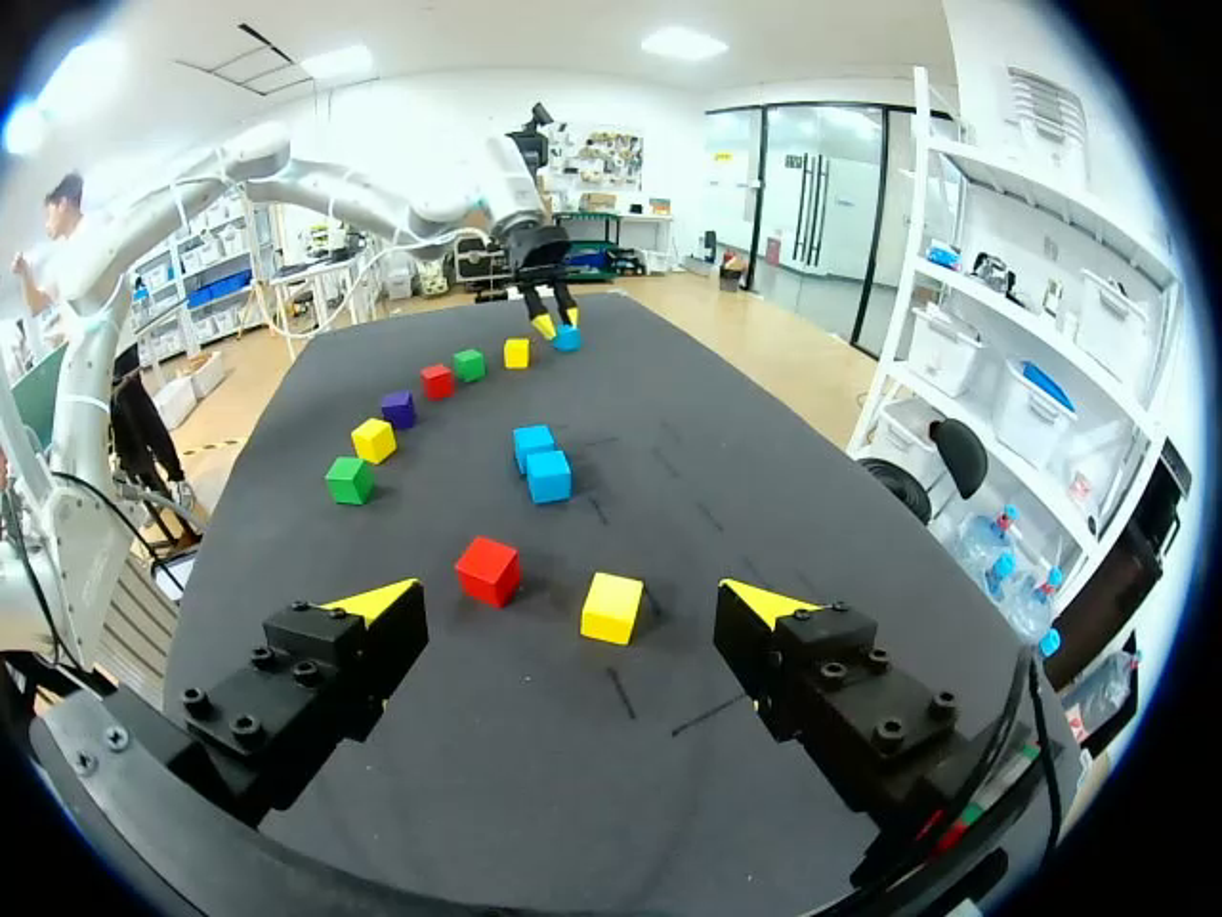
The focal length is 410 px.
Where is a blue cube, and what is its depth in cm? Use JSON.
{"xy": [548, 478], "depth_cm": 31.3}
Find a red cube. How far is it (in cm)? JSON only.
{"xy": [489, 572], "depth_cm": 23.2}
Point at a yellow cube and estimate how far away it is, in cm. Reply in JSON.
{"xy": [613, 602], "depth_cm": 21.7}
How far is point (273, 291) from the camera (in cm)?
293.5
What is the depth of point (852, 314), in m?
2.932
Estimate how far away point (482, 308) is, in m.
0.754
